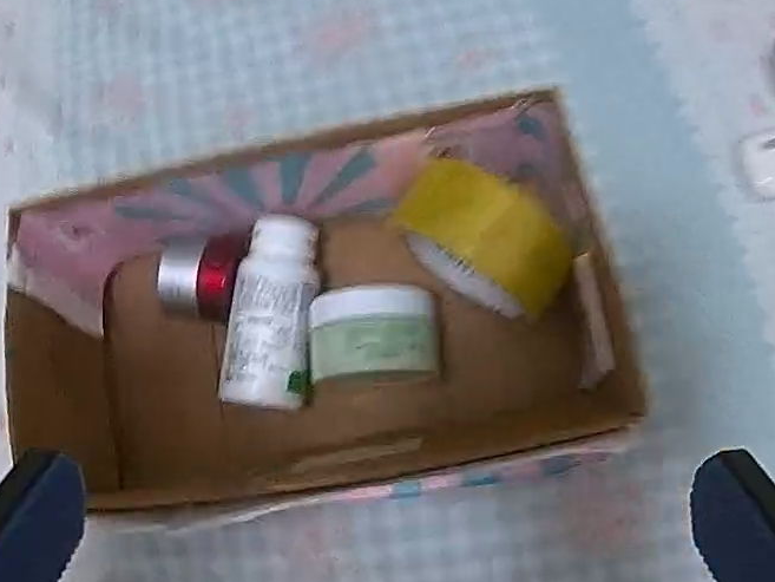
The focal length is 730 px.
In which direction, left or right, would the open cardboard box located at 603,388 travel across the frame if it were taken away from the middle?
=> Right.
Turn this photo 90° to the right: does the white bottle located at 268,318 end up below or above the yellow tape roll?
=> Above.
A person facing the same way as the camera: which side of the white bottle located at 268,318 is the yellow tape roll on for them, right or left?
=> Right.
